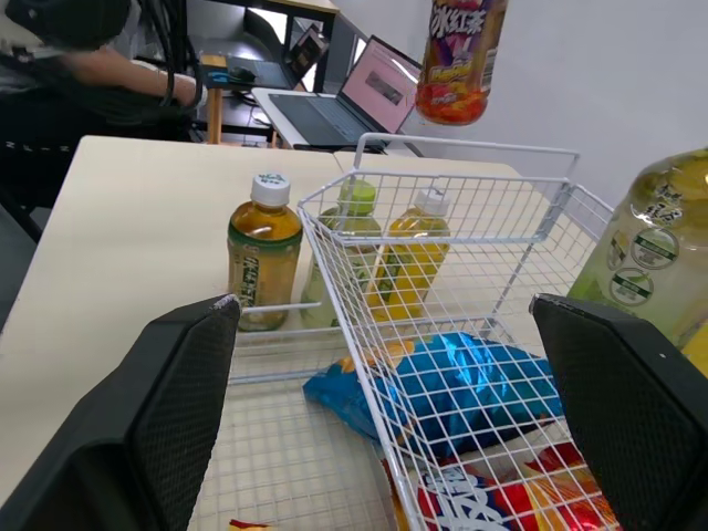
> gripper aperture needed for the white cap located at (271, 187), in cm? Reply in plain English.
Roughly 2.7 cm.
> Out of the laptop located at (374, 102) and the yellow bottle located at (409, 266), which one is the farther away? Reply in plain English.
Farther: the laptop
